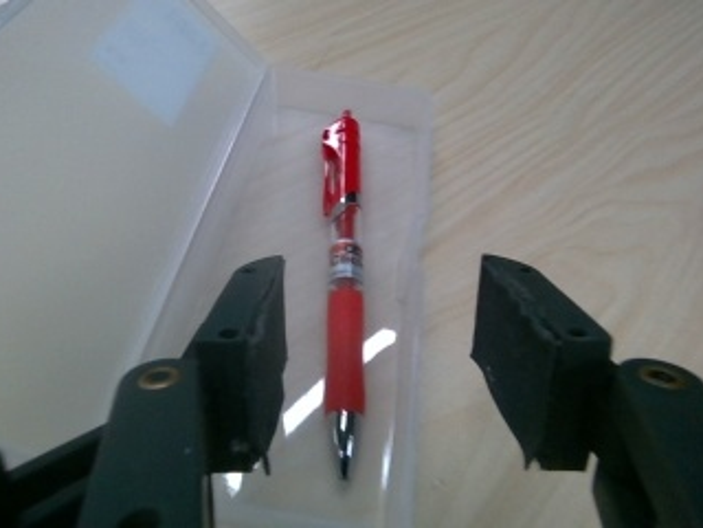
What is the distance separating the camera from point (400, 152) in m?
0.211

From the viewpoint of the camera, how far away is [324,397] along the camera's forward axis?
0.141m

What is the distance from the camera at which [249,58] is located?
233 mm

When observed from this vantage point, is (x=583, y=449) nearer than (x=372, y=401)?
Yes

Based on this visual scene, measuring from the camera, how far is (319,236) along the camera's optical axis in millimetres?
178

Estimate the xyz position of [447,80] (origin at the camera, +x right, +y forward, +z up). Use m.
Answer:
(0.050, 0.250, 0.096)

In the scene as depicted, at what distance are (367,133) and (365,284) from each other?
0.083 m

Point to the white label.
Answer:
(159, 56)

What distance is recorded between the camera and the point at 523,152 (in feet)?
0.726

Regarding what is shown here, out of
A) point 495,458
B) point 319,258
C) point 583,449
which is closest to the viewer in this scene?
point 583,449

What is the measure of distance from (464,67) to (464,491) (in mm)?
213

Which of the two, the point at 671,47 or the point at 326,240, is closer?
the point at 326,240

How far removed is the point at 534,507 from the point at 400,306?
7.0 cm

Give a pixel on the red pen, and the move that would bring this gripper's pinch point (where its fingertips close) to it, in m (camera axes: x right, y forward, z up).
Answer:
(346,295), offset (-0.008, 0.041, -0.003)

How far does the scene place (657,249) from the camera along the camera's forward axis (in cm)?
19.5

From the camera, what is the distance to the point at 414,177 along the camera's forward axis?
204mm

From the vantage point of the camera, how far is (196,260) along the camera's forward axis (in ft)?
0.543

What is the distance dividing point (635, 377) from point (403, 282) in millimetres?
105

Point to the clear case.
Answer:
(34, 221)

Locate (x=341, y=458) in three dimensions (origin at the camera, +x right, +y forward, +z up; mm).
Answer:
(-3, 131, -53)
